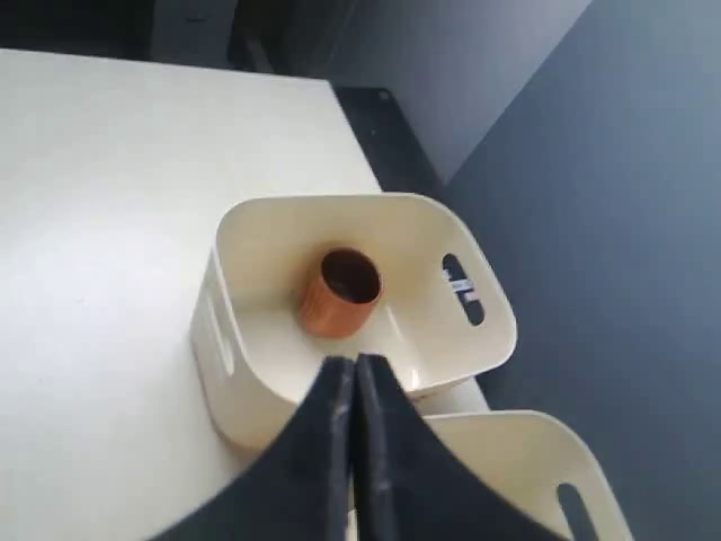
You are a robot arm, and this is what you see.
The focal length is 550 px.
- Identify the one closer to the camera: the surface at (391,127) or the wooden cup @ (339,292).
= wooden cup @ (339,292)
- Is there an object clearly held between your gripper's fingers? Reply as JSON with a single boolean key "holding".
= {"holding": false}
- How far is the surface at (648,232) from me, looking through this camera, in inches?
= 29.2
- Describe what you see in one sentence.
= Two cream-colored bins with handle slots sit on a white surface beside a grey wall or panel, one of them containing a brown cup, with dark gripper fingers in the foreground.
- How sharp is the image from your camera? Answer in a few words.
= Somewhat soft and slightly blurry.
